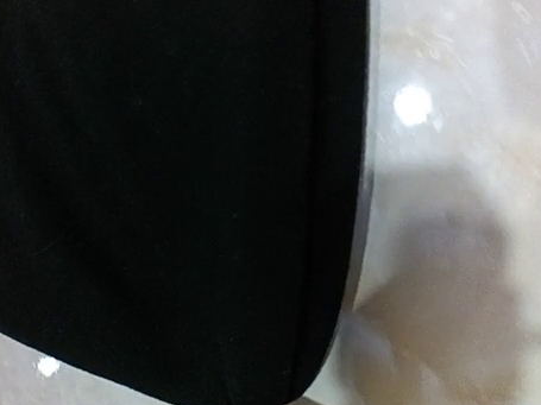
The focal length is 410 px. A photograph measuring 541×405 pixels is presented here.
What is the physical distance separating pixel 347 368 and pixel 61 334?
98mm

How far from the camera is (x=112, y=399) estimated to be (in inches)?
4.72

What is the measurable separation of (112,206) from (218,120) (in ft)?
0.14

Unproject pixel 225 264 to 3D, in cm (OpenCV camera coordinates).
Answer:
(-1.1, 1.5, 9.9)

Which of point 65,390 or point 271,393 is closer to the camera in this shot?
point 271,393

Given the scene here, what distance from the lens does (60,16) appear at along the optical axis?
0.11m

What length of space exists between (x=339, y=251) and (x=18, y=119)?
117 millimetres

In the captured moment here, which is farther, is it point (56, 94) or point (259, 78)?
point (56, 94)

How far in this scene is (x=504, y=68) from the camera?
77 millimetres

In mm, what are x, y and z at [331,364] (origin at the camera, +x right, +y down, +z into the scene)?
(15, 39, 93)

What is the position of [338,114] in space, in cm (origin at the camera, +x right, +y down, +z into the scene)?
(1.5, -2.0, 9.0)

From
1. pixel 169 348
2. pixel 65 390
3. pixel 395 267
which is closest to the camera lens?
pixel 395 267

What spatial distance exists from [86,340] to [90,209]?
45mm

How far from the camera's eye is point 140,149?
0.11 meters

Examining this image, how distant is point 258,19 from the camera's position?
9.0 cm

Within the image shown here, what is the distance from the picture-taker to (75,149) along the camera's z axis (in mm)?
113

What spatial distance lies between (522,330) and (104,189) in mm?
116

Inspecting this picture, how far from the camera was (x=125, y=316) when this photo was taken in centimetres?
11.2

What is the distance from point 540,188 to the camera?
7.5 centimetres

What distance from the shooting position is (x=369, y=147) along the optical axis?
0.09 meters

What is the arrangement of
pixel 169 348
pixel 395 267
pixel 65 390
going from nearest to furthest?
pixel 395 267, pixel 169 348, pixel 65 390

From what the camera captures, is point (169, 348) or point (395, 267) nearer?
point (395, 267)

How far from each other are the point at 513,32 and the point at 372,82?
3.6 centimetres
